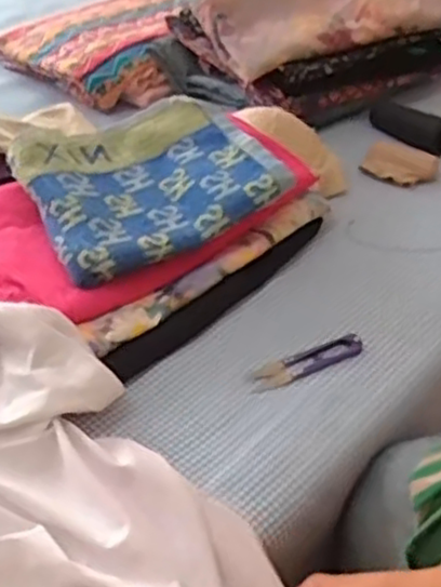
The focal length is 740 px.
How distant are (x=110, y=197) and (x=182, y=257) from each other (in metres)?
0.09

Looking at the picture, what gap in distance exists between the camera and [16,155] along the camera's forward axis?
26.96 inches

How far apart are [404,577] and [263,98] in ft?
1.86

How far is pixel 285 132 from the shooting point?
0.78 m

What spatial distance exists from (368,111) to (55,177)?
0.42m

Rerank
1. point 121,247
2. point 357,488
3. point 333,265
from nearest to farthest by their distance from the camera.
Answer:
point 357,488 < point 121,247 < point 333,265

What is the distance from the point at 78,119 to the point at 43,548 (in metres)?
0.57

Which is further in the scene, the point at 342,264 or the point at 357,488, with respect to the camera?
the point at 342,264

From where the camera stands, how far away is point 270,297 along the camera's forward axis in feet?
2.14

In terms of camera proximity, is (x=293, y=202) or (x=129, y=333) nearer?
(x=129, y=333)

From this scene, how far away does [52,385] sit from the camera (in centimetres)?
55.2

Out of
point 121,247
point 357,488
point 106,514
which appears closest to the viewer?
point 106,514

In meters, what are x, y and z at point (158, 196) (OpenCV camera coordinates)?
(-0.056, -0.088, 0.681)

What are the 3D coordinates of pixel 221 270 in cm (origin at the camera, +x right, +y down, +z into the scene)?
(0.1, -2.0, 65.4)

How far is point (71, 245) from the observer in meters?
0.62

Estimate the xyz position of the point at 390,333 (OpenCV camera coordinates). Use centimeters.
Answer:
(14.7, 3.4, 63.2)

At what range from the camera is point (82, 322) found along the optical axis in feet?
1.97

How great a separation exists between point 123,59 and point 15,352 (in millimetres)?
493

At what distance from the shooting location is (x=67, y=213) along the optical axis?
2.108 feet

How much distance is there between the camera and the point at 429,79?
95.8cm

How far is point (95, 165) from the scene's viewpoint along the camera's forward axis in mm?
702

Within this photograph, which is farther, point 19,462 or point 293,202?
point 293,202

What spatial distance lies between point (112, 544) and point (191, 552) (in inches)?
1.90
